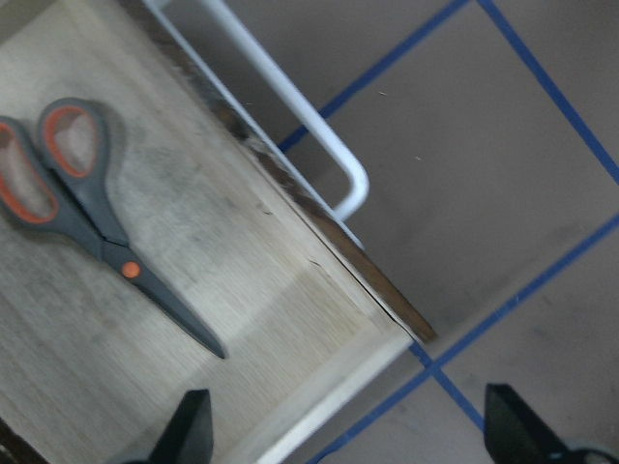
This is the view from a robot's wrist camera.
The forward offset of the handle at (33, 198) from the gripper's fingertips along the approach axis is 11.3 centimeters.
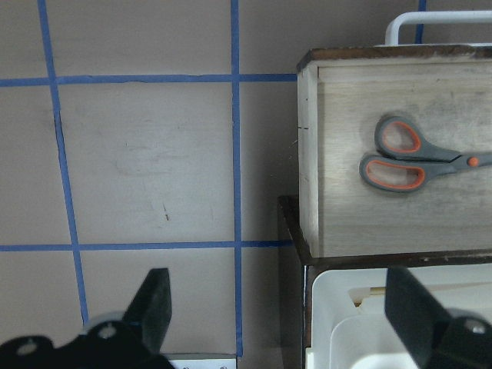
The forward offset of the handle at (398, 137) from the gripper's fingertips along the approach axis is 22.4 centimeters.
